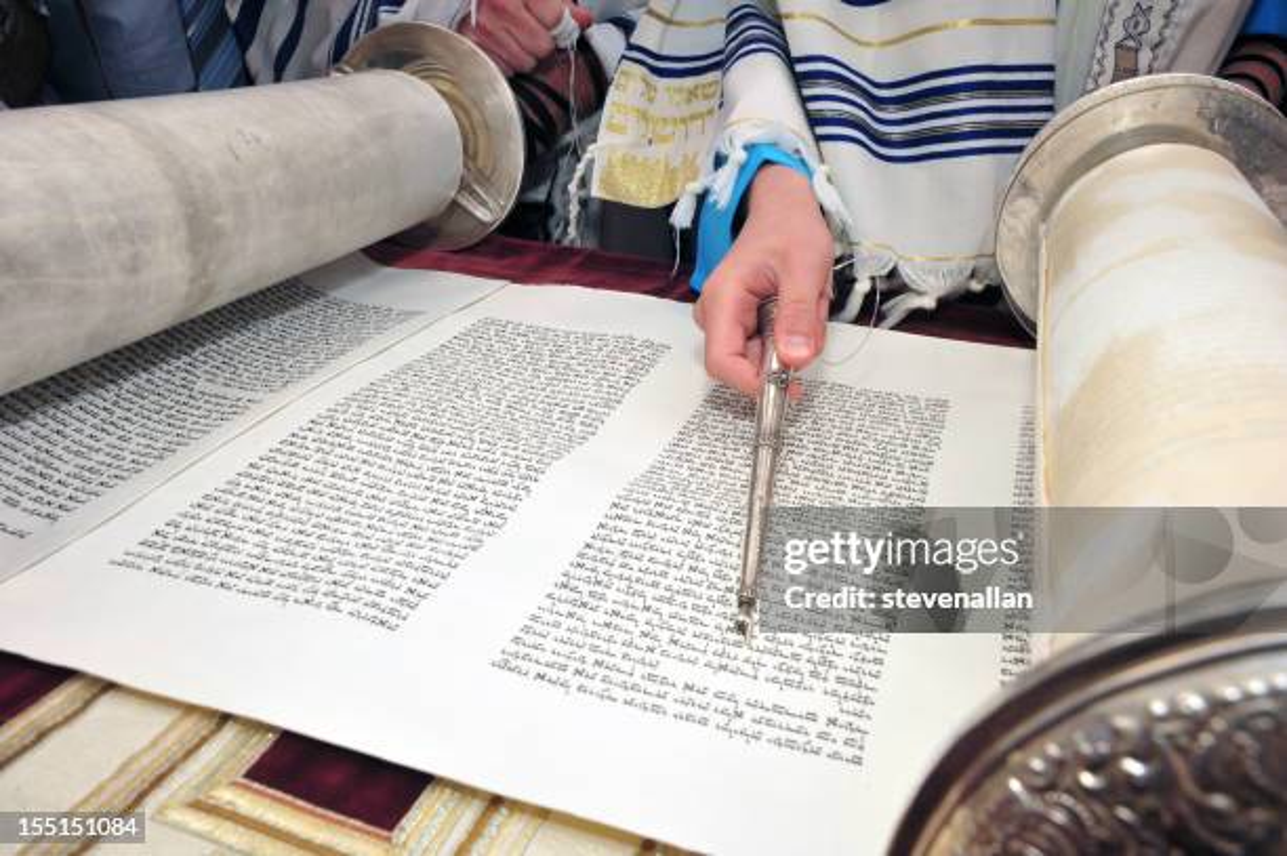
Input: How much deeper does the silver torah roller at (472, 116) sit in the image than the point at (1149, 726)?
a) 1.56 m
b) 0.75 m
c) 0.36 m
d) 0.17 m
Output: b
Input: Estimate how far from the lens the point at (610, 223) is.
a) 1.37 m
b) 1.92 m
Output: a
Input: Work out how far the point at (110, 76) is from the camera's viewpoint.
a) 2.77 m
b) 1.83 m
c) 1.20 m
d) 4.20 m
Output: c
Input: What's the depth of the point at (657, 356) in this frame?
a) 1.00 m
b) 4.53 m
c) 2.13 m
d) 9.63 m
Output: a
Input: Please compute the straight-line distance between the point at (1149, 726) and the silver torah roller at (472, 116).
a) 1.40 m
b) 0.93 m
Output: b
